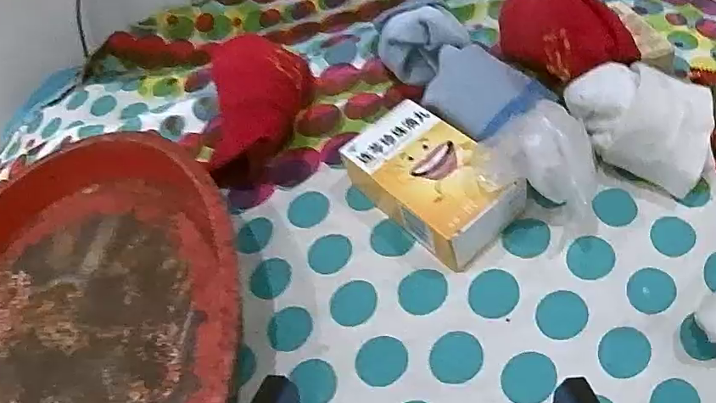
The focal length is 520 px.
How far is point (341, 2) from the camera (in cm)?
40.4
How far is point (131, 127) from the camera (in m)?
0.35
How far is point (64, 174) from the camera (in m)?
0.32
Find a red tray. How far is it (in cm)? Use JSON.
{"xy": [68, 361], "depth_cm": 25.8}
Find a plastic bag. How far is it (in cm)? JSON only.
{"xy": [544, 147], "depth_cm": 22.3}
